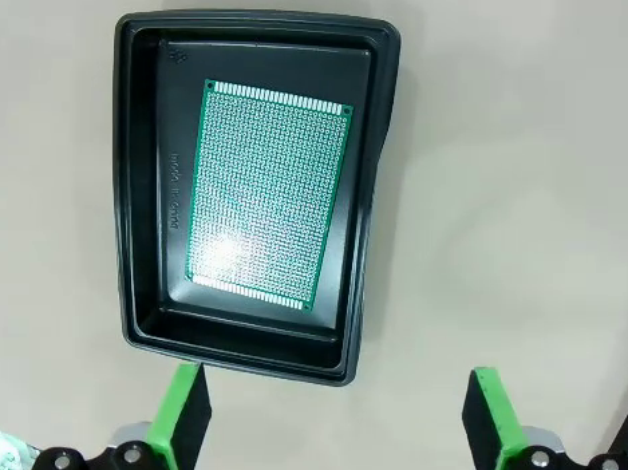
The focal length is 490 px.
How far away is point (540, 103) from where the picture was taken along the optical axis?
21.6cm

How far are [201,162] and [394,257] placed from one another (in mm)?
118

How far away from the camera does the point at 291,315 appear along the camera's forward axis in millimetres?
281

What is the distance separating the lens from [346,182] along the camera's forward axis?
0.247 m

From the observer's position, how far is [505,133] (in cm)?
22.5

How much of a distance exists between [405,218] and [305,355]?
95 mm

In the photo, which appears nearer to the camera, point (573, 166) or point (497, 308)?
point (573, 166)

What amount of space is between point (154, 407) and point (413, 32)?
12.06 inches

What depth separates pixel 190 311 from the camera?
29.2 centimetres

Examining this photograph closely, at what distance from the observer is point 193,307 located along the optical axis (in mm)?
292

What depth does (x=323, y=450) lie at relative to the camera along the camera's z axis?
0.315m

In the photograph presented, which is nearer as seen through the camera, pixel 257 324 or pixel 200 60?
pixel 200 60

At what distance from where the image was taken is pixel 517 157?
0.228 meters

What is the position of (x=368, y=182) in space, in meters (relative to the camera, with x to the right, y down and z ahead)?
(0.025, -0.024, 0.218)

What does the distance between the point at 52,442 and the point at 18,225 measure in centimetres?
22.2

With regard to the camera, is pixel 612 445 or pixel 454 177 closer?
pixel 454 177

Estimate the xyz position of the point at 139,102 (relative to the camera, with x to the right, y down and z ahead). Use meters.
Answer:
(-0.092, -0.070, 0.234)

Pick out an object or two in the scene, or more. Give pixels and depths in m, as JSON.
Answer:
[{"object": "tray", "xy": [142, 178], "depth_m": 0.250}]
